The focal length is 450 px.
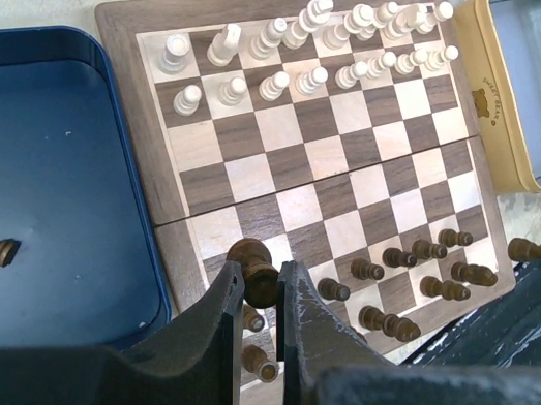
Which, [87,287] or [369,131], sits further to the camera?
[369,131]

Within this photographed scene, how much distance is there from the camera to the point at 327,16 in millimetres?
281

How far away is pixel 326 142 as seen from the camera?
1.070 feet

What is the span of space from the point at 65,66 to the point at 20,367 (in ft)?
0.966

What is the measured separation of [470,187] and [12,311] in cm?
35.0

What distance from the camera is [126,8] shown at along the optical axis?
28.2 centimetres

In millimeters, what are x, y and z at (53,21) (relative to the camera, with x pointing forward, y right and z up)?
(290, -139, 117)

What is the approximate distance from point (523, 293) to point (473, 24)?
259 millimetres

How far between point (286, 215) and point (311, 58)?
118mm

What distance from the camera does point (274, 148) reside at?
1.023ft

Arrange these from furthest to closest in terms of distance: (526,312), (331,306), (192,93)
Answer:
(526,312) > (331,306) > (192,93)

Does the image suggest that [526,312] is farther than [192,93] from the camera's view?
Yes

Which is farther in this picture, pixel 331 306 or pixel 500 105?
pixel 500 105

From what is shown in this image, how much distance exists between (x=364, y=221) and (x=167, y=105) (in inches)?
6.47

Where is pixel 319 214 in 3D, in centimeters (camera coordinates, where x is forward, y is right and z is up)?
(32.2, 3.6, -0.9)

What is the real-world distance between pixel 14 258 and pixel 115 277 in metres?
0.058

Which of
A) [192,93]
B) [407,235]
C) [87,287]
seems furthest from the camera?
[407,235]

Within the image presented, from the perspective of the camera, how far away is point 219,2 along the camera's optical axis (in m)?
0.303

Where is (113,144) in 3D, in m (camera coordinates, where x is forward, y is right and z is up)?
(0.296, -0.103, 0.038)

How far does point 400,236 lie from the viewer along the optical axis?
1.137 ft

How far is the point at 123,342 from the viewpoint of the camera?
289mm

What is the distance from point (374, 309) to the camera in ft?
1.071

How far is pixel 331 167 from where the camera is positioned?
327mm
